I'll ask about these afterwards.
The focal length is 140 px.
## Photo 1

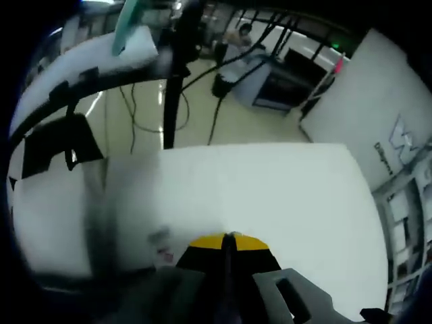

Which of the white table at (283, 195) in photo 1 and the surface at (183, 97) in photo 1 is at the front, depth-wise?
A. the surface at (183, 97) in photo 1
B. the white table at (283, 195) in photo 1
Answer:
B.
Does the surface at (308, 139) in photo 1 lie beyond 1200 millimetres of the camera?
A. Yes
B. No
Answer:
A.
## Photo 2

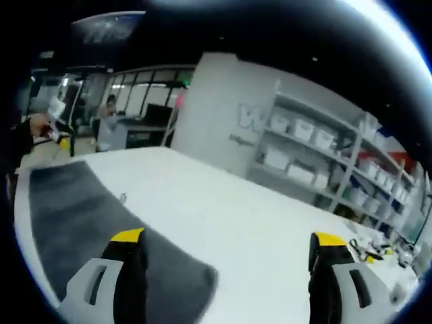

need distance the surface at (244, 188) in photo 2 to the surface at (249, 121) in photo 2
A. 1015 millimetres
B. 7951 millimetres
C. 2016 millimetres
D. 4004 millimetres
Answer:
C.
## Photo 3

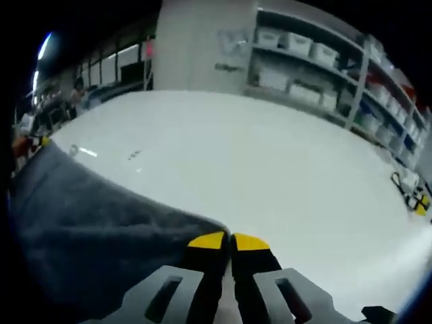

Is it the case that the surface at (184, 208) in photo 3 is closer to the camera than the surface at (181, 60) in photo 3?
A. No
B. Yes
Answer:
B.
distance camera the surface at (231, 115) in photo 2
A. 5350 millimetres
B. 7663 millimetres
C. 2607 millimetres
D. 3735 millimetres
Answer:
C.
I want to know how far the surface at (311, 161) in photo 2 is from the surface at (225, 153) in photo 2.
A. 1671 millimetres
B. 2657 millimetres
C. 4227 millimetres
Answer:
A.
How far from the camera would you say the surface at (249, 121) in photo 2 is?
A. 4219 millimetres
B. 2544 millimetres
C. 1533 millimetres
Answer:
B.
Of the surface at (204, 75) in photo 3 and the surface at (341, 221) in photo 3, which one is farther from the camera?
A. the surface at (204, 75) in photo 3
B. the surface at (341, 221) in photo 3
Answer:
A.
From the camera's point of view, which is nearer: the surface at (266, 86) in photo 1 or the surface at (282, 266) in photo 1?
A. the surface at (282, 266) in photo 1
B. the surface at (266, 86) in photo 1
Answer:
A.
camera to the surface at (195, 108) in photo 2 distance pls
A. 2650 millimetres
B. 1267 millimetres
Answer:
A.
